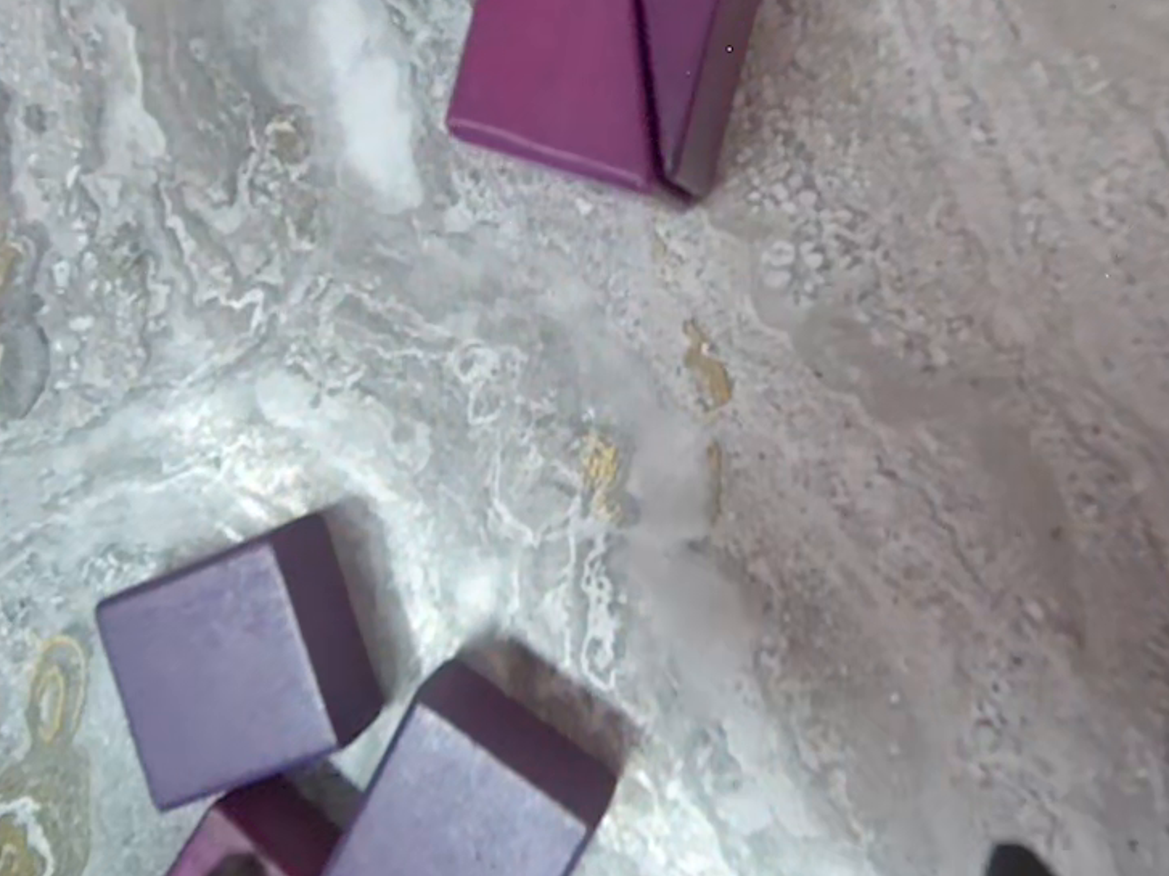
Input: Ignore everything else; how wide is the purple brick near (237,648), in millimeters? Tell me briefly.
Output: Width-wise, the purple brick near (237,648) comes in at 34 mm.
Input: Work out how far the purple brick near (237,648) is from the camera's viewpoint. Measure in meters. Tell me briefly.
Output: Along the camera's viewing axis, the purple brick near (237,648) is 0.150 m out.
